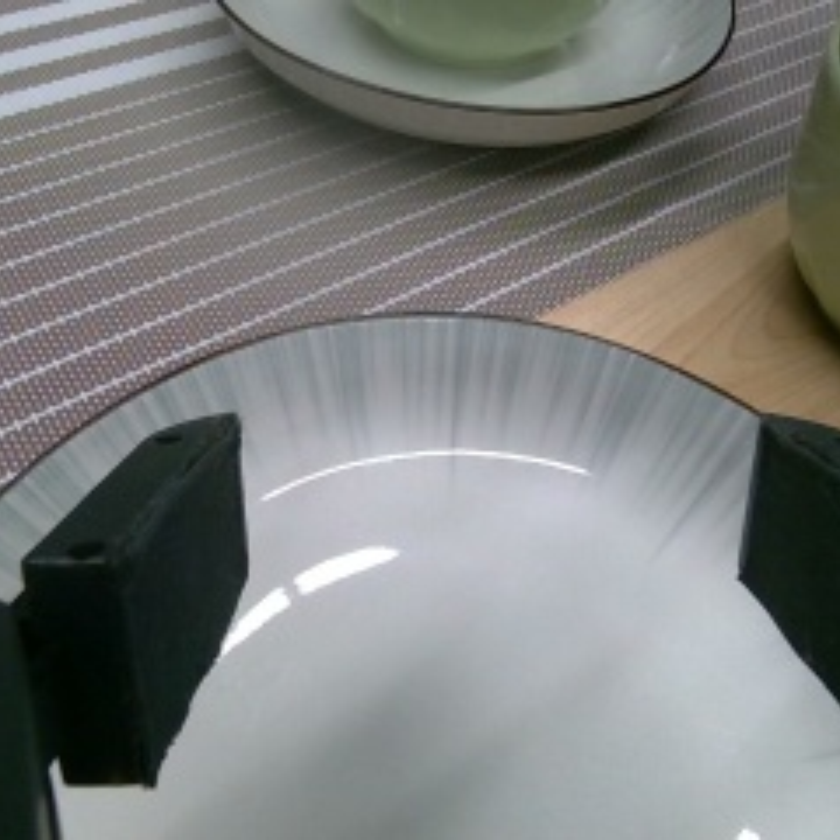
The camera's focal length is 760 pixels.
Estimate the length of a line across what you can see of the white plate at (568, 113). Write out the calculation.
Actual size: about 13.1 cm
Edge pixels: (274, 73), (701, 73)
Apparent size = 701 - 274 = 427 px
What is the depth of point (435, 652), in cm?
15.2
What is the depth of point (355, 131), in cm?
24.8
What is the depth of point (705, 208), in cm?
24.3
